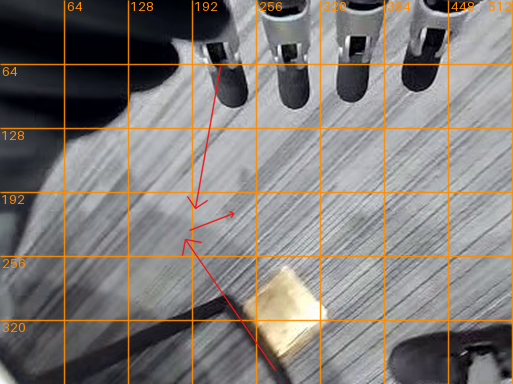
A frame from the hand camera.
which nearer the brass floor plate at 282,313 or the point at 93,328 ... the brass floor plate at 282,313
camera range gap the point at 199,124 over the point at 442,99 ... 163 millimeters
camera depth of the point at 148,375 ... 767 millimeters
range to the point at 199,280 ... 708 millimeters
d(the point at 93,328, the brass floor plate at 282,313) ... 397 millimeters
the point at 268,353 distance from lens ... 641 millimeters
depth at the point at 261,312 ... 661 millimeters
